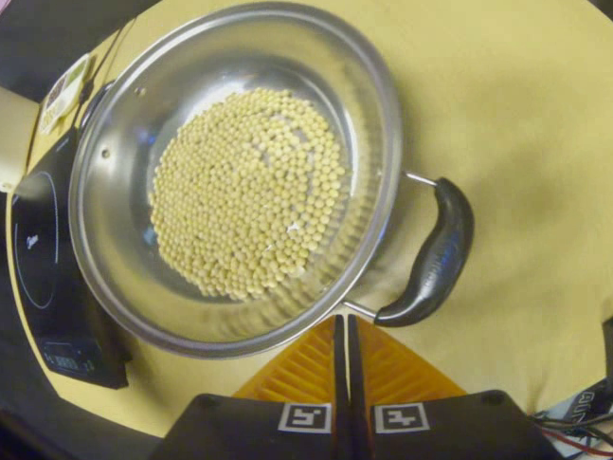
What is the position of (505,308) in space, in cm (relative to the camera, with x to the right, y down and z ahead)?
(13.7, 6.9, 17.5)

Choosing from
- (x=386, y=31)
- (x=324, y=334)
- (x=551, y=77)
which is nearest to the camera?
(x=324, y=334)

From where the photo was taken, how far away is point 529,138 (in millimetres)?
176

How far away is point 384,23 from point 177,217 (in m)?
0.299

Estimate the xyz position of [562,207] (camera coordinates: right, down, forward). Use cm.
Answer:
(18.7, -1.2, 16.5)

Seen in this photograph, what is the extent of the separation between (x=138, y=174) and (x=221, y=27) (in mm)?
186

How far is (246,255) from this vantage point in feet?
0.810

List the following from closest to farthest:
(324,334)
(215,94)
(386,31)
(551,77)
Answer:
(324,334), (551,77), (386,31), (215,94)

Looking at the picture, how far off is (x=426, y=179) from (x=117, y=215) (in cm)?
28.8

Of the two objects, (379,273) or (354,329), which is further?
(379,273)

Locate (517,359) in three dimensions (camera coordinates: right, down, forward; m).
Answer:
(0.150, 0.118, 0.166)

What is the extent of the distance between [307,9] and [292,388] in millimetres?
250

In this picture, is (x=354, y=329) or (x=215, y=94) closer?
(x=354, y=329)

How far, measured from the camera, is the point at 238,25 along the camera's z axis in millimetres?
193

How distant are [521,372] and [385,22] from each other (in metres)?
0.378

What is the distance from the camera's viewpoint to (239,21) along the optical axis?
190 mm

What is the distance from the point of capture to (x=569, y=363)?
14.8 centimetres

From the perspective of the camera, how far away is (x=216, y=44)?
21.5cm

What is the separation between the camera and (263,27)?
19.1 centimetres

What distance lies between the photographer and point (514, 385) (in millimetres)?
163

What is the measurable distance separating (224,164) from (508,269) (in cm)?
25.1

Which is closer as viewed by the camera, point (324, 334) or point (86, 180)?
point (324, 334)

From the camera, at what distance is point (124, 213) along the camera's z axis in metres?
0.275
